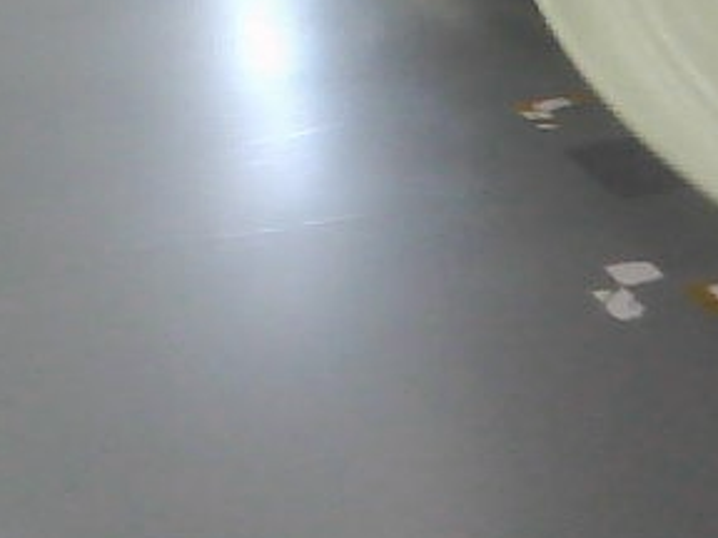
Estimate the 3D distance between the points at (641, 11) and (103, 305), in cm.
151.4
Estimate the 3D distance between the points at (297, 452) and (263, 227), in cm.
51.8
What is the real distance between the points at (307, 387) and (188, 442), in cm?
16.9
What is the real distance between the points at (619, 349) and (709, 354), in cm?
11.1
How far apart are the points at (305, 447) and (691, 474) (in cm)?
43.1
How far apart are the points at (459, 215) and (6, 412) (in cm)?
75.6
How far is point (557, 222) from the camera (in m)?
1.83
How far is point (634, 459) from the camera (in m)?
1.38
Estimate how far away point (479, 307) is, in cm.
166.2
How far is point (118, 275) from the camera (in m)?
1.74
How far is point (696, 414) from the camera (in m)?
1.44
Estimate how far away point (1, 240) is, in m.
1.82
